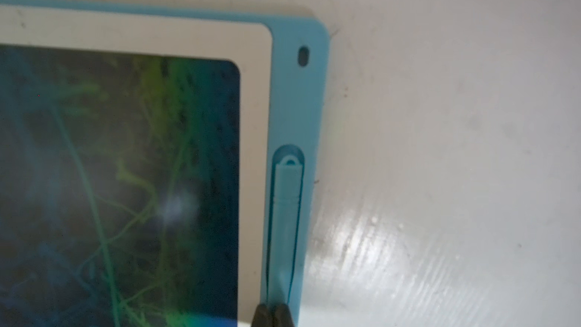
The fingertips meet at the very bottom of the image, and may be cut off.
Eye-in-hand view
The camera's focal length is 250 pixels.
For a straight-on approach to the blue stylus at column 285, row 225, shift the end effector 0.2 in to the right and 1.4 in up.
